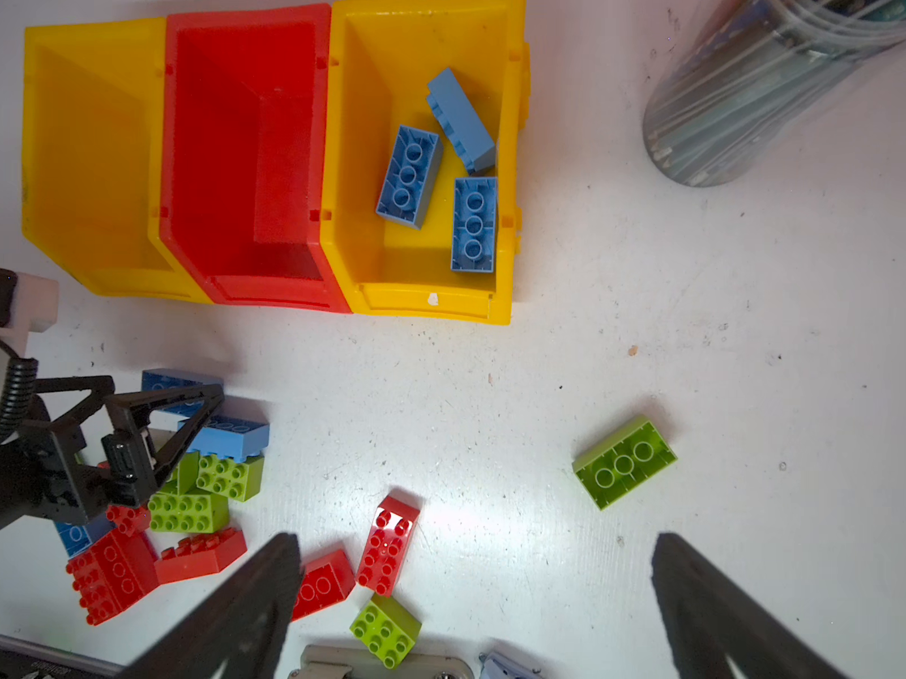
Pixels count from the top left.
Question: After going 0.5 meters forward, am I still short of the sorted blues at (x=411, y=176)? Answer yes or no.
Answer: No

Question: the lone green brick at (x=624, y=462) less than 0.5 meters from the end effector fingertips
Answer yes or no.
Answer: Yes

Question: How far must the end effector travel sideways and vertically to aim directly at the sorted blues at (x=411, y=176) in meters? Round it. Count right and up as positive.
Answer: -0.04, 0.06

